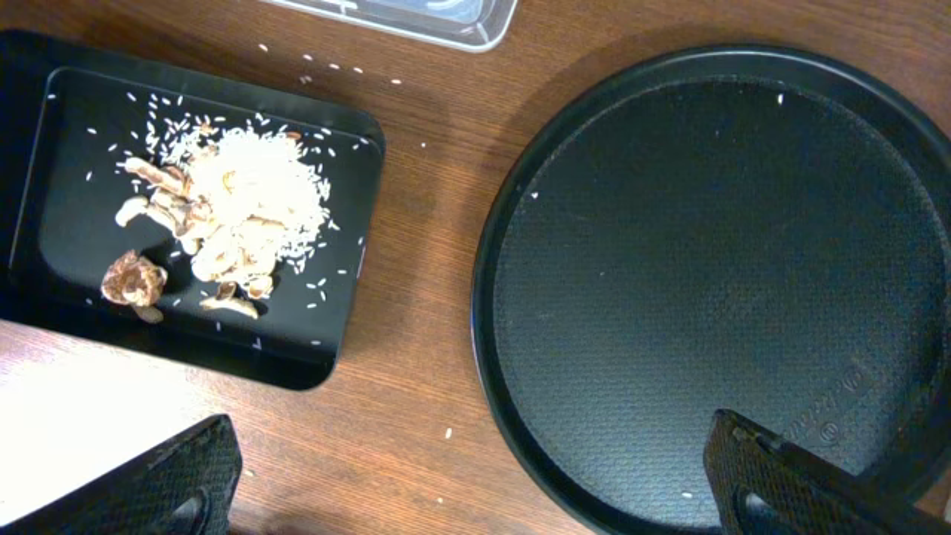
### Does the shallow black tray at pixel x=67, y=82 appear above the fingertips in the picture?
yes

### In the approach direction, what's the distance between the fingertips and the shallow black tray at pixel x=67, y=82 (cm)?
29.9

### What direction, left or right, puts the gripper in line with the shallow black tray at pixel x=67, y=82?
left

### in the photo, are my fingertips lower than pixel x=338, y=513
no

